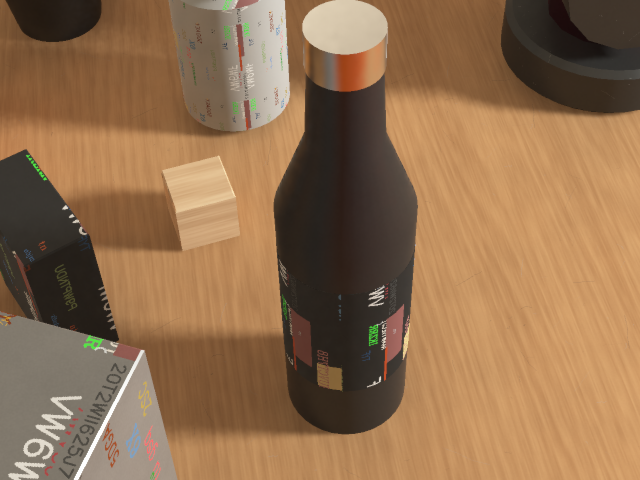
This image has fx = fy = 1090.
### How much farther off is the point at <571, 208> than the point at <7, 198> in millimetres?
105 millimetres.

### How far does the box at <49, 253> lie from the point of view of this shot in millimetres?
504 millimetres.

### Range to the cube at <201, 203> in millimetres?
594 millimetres.

